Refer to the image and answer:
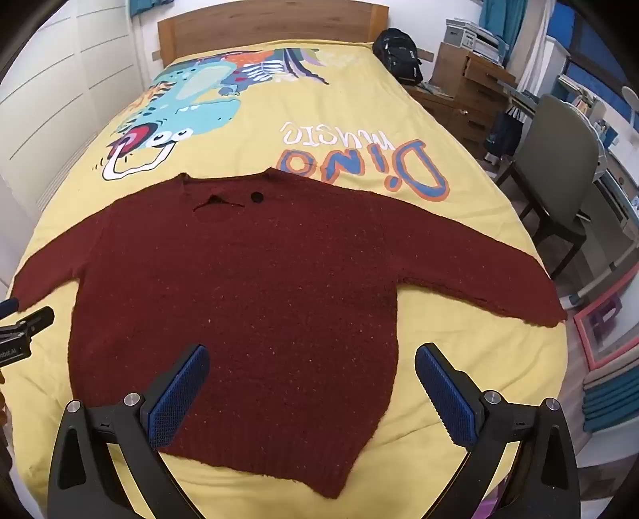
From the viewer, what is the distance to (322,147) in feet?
1.616

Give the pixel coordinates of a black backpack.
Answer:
(399, 52)

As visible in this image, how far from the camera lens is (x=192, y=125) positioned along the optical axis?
566 mm

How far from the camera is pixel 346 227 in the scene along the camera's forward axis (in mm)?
346

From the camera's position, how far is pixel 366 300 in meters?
0.306

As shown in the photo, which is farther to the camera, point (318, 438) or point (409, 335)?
point (409, 335)

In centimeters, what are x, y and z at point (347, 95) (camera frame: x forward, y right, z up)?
(72.3, 11.7, 64.5)

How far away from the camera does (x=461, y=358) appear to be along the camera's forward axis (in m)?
0.277

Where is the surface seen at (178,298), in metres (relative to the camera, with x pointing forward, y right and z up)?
(0.289, -0.180, -0.033)

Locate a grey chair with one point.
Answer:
[559, 168]

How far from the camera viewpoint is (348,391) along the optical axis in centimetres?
25.2

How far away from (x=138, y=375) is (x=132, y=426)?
0.244 m

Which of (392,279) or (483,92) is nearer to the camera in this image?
(392,279)

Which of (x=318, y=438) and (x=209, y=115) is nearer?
(x=318, y=438)

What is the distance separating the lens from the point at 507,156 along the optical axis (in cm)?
123.9

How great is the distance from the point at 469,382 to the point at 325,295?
24.0 cm

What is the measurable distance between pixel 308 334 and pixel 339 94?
0.856 meters

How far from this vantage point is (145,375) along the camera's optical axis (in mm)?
221

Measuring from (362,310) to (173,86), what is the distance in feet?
4.444

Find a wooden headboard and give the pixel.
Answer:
(271, 28)
